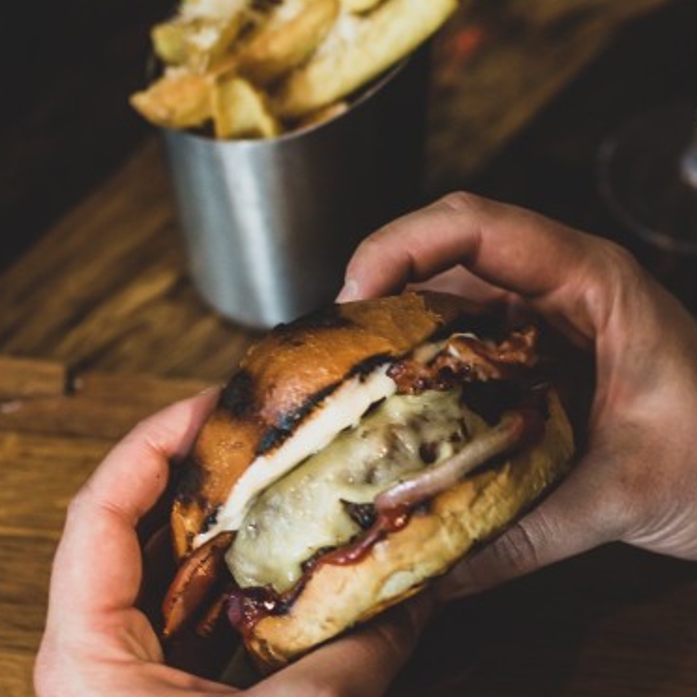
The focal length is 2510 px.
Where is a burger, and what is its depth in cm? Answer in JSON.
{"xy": [358, 467], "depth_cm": 64.8}
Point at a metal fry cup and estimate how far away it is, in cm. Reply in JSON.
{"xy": [298, 199], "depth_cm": 79.0}
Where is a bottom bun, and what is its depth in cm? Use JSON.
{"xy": [413, 548], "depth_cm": 63.6}
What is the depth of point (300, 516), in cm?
65.2
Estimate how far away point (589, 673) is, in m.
0.746
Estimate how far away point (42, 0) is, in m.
0.954
